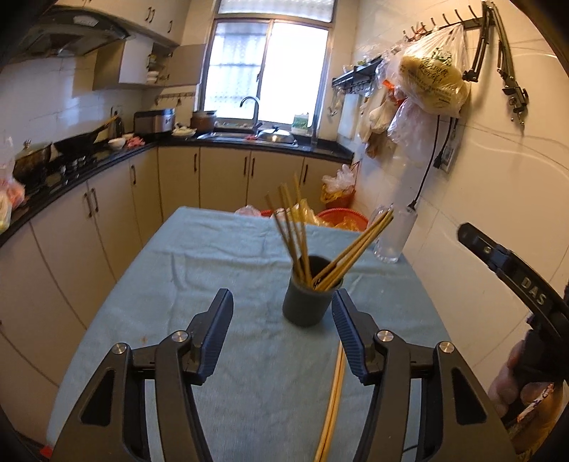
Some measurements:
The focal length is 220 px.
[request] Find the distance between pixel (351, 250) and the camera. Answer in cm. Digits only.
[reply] 33
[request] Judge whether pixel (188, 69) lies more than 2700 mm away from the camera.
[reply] No
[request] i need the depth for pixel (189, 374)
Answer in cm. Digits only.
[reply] 6
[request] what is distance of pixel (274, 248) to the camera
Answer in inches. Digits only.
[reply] 21
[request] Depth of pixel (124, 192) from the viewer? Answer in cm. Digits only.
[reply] 104
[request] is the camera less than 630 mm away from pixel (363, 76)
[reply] No
